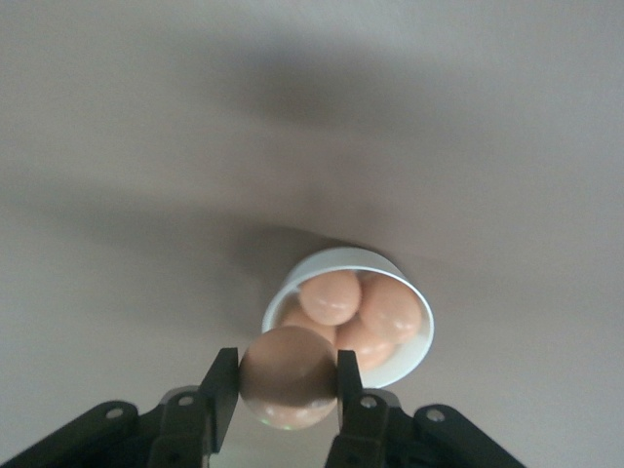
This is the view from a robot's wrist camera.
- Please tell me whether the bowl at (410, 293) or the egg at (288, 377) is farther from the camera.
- The bowl.
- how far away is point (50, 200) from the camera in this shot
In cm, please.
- 26.8 cm.
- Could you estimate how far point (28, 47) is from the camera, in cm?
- 22.1 cm.
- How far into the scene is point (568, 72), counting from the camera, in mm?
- 226 mm.
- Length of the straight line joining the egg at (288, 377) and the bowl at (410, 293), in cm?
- 13.8 cm.
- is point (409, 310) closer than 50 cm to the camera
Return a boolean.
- True
